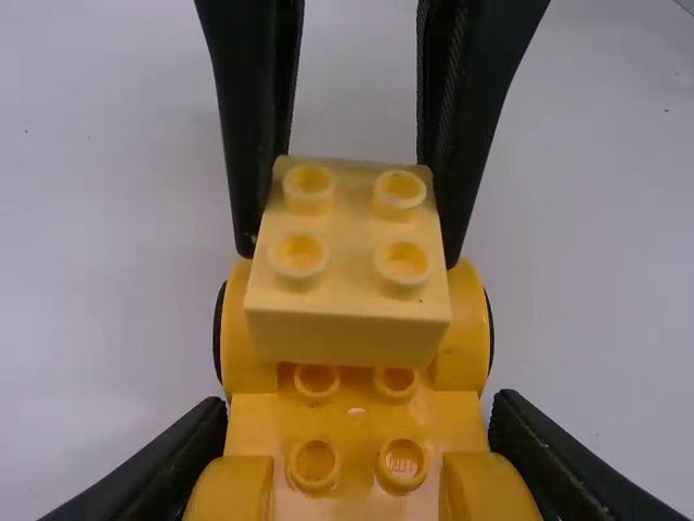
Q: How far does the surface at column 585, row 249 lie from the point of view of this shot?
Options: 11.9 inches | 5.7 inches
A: 5.7 inches
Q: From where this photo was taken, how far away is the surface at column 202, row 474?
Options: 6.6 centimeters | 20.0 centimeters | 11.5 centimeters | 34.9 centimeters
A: 6.6 centimeters
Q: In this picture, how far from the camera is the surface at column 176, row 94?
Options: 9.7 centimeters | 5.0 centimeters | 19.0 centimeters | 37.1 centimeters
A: 19.0 centimeters
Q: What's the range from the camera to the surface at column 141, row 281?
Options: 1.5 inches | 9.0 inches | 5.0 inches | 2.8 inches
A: 5.0 inches
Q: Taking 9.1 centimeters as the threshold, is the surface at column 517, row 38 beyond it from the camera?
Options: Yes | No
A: No
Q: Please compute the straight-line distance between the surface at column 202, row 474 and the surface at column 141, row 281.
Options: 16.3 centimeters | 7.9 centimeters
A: 7.9 centimeters
